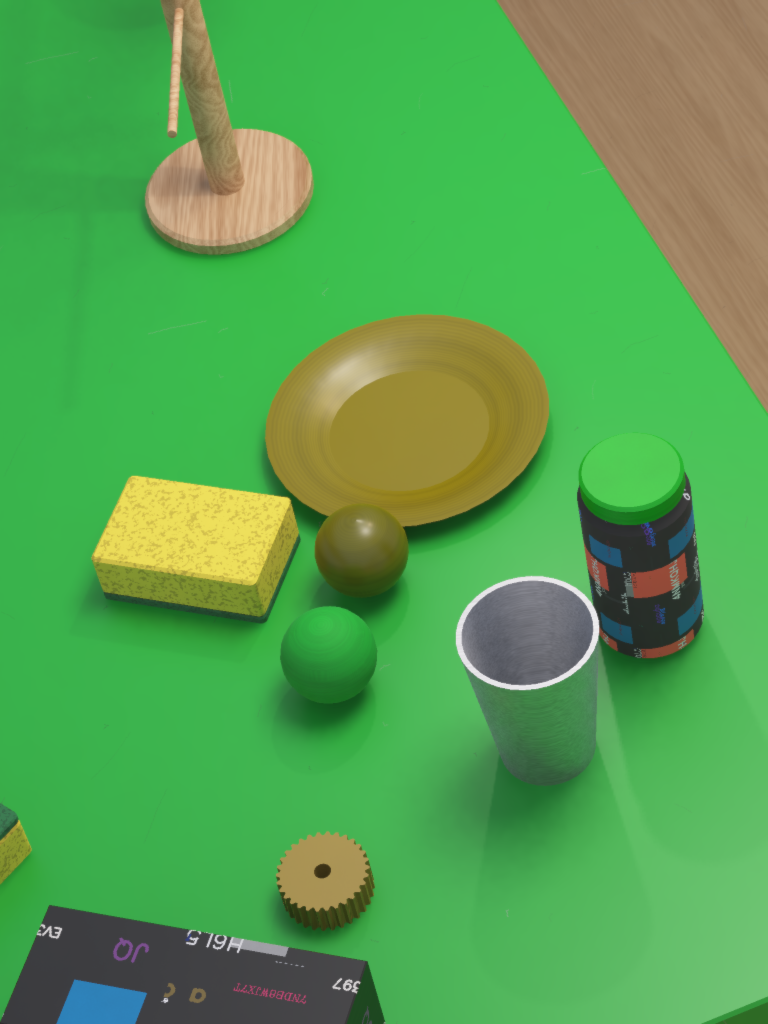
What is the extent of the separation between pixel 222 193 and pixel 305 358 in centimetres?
17.6

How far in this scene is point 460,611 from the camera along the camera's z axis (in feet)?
5.616

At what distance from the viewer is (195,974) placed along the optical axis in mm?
1491

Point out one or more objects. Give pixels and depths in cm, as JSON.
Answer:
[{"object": "gear", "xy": [325, 881], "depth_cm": 157.6}, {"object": "cup", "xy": [532, 651], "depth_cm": 161.9}]

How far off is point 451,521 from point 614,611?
16.0cm

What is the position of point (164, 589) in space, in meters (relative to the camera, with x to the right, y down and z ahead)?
(-0.133, 0.047, 1.731)

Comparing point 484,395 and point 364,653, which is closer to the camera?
point 364,653

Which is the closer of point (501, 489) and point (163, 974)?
point (163, 974)

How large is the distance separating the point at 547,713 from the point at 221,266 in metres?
0.513

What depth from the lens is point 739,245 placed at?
2752 mm

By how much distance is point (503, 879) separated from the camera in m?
1.583

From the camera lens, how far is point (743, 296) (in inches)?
106.59

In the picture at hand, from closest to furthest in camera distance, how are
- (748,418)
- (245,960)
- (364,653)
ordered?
(245,960) → (364,653) → (748,418)

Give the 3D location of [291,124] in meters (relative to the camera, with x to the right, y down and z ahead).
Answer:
(-0.065, -0.274, 2.023)

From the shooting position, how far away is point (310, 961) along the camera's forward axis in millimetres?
1485

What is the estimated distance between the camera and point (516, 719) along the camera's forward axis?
1.561 m

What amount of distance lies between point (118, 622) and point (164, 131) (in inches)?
17.62

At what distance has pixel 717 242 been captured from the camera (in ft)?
9.054
